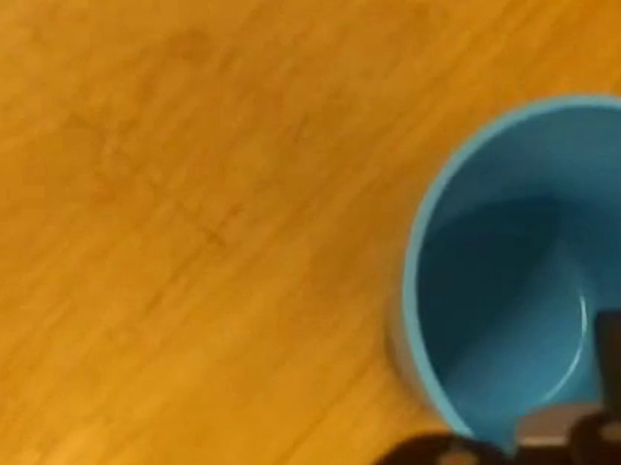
The z-distance from the camera to the light blue cup near (581,244) is 26.6 cm.
A string stretched from the light blue cup near (581,244) to the point at (103,260) would measure 11.3 cm.
The distance from the camera to the point at (103,260) comes out to 27.4 cm.
The camera sees the point at (461,8) at a depth of 28.9 cm.
The camera sees the point at (288,198) at a depth of 27.9 cm.
